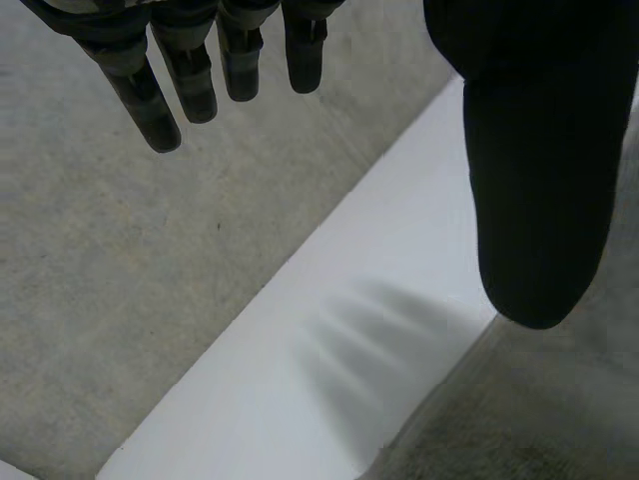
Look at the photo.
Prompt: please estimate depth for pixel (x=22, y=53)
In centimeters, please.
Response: 41.7 centimeters

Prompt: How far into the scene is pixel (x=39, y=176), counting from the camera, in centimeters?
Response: 43.3 centimeters

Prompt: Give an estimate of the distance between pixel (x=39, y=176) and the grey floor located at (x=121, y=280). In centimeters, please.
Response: 14.5 centimeters

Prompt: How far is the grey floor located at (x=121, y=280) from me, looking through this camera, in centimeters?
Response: 47.3 centimeters

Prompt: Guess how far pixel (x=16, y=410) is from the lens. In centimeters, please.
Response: 44.9 centimeters

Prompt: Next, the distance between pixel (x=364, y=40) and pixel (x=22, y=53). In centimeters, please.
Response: 41.4 centimeters

